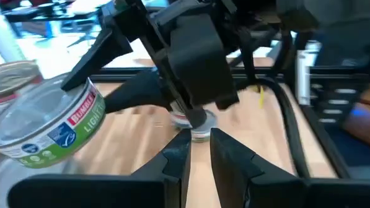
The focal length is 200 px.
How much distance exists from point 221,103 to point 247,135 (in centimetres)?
36.0

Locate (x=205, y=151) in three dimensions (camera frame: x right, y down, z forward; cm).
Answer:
(4.5, 10.6, 44.8)

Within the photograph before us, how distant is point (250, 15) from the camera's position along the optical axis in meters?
0.166

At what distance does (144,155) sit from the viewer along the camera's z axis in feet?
0.813

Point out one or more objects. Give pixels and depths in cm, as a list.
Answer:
- green-labelled tuna can [44, 126]: 14.0 cm

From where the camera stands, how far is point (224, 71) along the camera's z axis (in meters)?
0.128

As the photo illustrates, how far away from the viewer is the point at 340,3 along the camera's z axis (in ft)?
0.375

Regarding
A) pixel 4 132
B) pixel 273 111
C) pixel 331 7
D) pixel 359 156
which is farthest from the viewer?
pixel 359 156

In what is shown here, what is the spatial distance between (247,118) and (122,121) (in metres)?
0.337

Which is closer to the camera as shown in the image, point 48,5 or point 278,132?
point 278,132

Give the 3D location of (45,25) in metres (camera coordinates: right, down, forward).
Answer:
(-2.172, -1.221, 3.052)

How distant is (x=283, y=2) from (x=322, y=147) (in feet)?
1.394

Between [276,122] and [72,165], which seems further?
[276,122]

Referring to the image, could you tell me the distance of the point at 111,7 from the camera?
0.503ft

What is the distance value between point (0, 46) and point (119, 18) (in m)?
2.049

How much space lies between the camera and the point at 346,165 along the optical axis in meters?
0.403

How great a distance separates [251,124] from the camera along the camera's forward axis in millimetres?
503

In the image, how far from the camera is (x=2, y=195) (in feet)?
0.707
